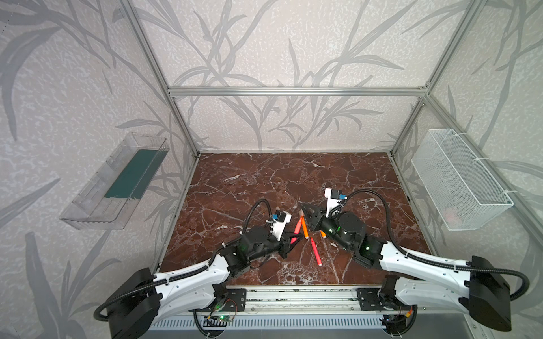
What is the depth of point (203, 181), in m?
1.106
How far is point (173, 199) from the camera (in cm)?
105.3
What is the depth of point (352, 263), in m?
0.843
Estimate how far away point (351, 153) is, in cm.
124.7
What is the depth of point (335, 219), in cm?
64.9
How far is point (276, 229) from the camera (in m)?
0.674
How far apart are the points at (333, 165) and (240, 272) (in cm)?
77.3
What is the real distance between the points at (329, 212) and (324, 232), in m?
0.066
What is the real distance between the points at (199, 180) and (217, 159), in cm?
16.9
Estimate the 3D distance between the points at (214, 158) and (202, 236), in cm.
47.1
